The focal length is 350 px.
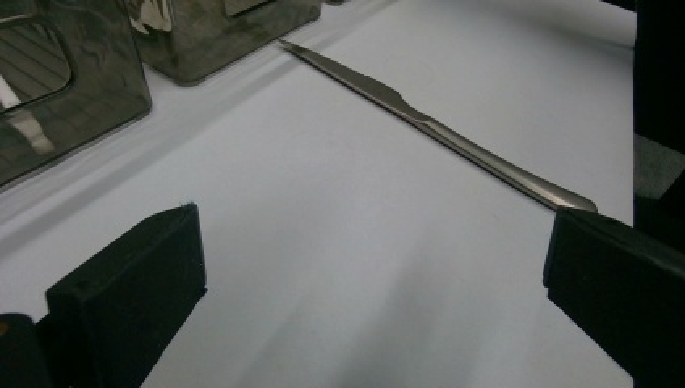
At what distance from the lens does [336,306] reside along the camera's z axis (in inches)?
5.59

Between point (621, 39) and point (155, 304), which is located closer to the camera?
point (155, 304)

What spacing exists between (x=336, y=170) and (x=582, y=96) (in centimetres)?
23.6

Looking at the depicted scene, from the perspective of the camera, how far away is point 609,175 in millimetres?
227

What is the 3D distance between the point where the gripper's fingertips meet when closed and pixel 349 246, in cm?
5.1

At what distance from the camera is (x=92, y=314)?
0.174 feet

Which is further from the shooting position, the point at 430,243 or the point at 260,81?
the point at 260,81

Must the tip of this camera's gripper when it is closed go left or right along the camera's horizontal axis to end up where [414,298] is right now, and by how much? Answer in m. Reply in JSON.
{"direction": "right", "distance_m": 0.021}

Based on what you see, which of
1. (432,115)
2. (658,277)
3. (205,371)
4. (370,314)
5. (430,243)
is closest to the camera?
(658,277)

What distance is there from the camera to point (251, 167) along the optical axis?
0.183 m

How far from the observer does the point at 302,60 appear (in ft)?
0.832

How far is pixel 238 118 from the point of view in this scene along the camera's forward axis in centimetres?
20.5

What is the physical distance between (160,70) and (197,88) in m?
0.025

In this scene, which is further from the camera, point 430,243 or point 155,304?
point 430,243

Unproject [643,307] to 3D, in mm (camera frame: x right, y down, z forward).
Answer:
(54, 20, 63)

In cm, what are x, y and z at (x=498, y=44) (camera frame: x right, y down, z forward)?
(14.6, -14.1, 32.7)

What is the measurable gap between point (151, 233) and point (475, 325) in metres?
0.129

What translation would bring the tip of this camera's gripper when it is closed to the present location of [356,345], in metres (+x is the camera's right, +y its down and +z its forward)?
(-0.004, 0.050, 0.020)

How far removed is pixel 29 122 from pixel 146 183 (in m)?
0.049

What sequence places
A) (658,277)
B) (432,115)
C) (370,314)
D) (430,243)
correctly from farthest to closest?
(432,115)
(430,243)
(370,314)
(658,277)

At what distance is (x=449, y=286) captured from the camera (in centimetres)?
15.6

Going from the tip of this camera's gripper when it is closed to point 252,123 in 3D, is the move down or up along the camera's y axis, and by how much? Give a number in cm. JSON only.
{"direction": "up", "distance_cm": 4.9}

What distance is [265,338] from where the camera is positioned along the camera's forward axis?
0.130 m

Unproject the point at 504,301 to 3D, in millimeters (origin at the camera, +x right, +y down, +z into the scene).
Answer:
(72, 48, 155)

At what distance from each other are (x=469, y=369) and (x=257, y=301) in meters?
0.086

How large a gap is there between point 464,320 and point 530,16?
377 millimetres

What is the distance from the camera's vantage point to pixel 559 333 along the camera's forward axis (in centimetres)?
14.9
